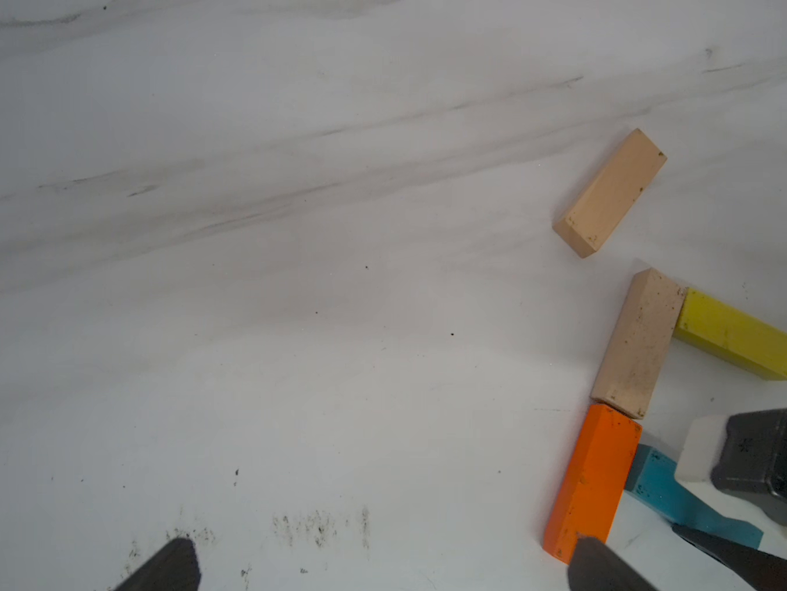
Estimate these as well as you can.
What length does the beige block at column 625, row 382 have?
88 millimetres.
